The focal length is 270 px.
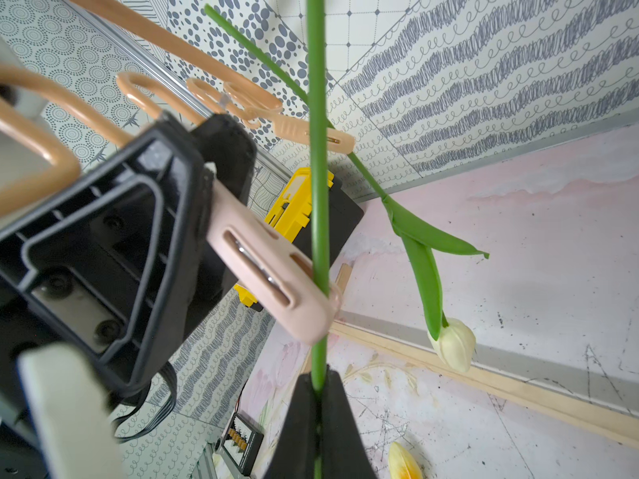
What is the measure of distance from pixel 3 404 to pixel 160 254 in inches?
2.77

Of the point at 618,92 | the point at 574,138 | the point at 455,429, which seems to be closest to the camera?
the point at 455,429

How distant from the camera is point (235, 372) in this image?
76.4 centimetres

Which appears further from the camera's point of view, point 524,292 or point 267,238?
point 524,292

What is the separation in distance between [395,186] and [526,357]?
463mm

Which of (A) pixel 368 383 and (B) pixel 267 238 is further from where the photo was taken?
(A) pixel 368 383

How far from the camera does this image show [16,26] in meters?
0.57

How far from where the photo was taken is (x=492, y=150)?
0.48 m

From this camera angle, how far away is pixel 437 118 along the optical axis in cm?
48.0

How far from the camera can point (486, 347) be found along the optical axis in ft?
1.07

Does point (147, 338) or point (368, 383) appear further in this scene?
point (368, 383)

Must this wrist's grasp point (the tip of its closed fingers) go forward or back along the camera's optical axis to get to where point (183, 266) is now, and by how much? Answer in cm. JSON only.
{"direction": "back", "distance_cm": 2.0}

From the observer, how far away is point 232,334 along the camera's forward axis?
0.77m

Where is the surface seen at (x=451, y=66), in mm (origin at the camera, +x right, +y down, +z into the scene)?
(194, -240, 397)

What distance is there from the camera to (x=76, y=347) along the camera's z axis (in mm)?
86

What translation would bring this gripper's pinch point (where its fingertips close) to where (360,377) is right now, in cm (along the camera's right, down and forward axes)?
(6.8, 16.2, 34.9)

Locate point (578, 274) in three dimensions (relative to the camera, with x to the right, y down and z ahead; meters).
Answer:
(0.276, 0.035, 0.293)

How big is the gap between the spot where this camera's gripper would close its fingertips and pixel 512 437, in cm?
28.6

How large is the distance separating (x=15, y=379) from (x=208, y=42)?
0.67m

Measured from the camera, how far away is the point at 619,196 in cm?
30.1

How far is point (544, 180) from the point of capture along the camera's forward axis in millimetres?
376

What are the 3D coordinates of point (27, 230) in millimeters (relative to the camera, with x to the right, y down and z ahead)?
(-87, -3, 78)

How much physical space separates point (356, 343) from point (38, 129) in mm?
486

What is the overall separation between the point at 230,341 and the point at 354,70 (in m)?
0.70

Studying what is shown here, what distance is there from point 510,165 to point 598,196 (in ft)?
0.44

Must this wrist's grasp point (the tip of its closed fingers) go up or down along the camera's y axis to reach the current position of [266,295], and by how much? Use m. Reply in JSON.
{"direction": "up", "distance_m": 0.035}

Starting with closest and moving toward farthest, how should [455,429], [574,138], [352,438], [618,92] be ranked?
[352,438] < [455,429] < [618,92] < [574,138]
